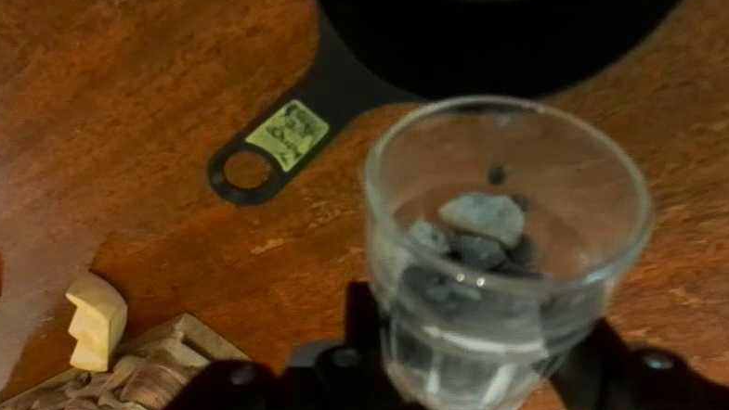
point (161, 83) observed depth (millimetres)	251
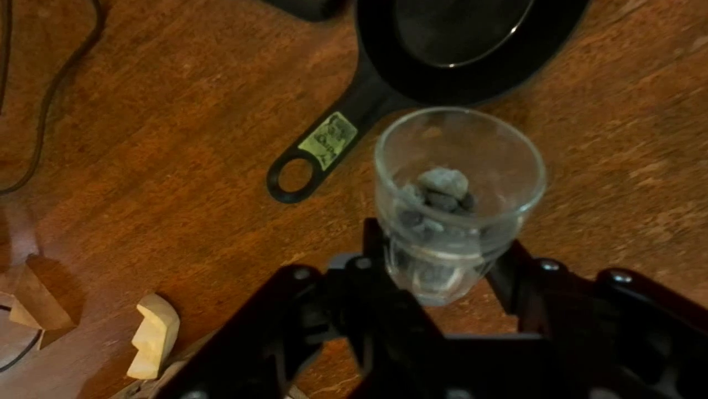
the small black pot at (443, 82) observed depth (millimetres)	185
